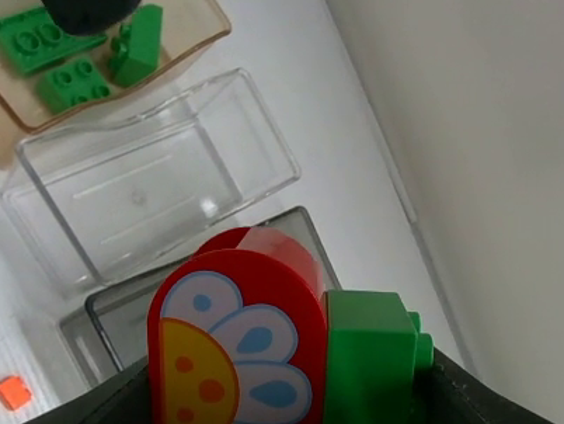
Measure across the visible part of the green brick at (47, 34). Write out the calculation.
Real size ≈ 3.5 cm
Endpoints: (36, 8), (58, 60)
Size in pixels = √((58 - 36)² + (60 - 8)²) = 56 px
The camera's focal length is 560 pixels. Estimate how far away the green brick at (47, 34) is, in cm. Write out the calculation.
Depth = focal length × real size / size in pixels = 560 × 3.5 / 56 = 35.0 cm
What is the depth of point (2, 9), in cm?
30.8
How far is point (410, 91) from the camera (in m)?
0.52
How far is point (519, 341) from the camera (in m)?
0.54
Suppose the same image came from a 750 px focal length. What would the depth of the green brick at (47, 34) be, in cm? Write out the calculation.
Depth = focal length × real size / size in pixels = 750 × 3.5 / 56 = 46.9 cm
